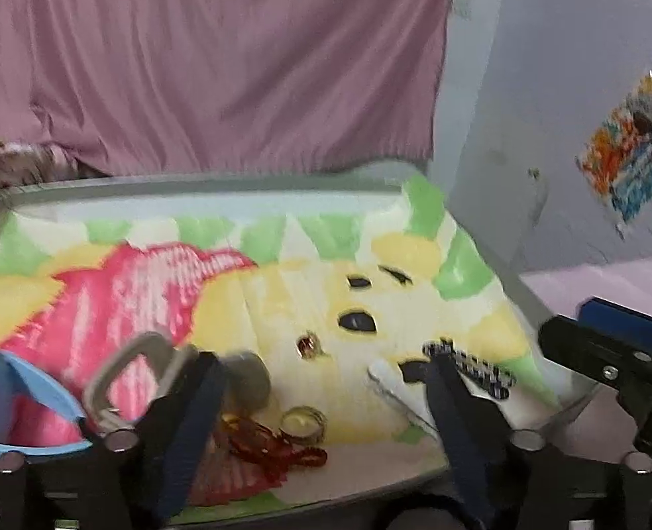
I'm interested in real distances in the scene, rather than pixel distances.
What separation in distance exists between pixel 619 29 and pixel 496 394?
3.687 ft

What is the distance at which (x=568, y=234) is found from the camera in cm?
104.0

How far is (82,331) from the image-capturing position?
7.54 inches

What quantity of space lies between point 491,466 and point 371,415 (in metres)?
0.119

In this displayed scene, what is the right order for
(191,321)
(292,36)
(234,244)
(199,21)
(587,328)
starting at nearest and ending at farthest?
(587,328) → (191,321) → (234,244) → (199,21) → (292,36)

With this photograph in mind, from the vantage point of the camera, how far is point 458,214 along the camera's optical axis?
1561 millimetres

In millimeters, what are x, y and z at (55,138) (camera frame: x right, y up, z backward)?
(-798, 369, -972)

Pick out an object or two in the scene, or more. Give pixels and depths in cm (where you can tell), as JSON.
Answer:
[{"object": "gold ring", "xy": [303, 421]}, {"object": "cartoon-bear cloth", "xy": [226, 300], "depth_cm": 23.3}, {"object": "small red earring", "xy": [310, 344], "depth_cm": 21.4}, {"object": "grey clip", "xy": [146, 373]}]

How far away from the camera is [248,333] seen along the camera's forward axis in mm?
215

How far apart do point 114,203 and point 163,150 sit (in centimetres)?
97.7

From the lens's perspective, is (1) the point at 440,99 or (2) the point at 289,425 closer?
(2) the point at 289,425

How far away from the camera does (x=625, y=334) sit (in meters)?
0.154

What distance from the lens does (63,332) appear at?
0.188 metres

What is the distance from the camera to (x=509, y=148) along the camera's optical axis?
1.248 meters

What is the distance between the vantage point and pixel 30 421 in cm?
13.7

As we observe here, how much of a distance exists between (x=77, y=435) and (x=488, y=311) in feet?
0.807

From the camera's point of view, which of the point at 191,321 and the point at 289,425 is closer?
the point at 289,425

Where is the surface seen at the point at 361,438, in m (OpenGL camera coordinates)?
(0.016, -0.077, -0.170)
